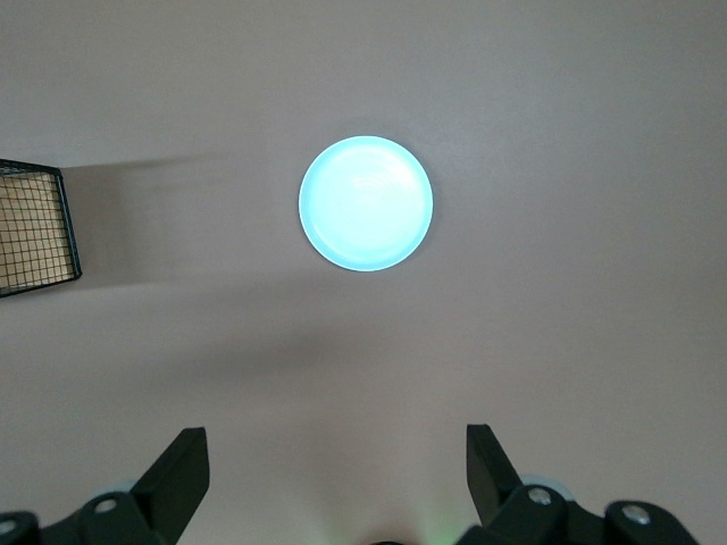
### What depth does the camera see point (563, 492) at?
27.0 inches

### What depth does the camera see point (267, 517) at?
27.5 inches

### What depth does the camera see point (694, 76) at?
23.5 inches

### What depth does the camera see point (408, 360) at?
26.0 inches

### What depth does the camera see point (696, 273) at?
25.2 inches

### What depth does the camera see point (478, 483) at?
5.3 inches

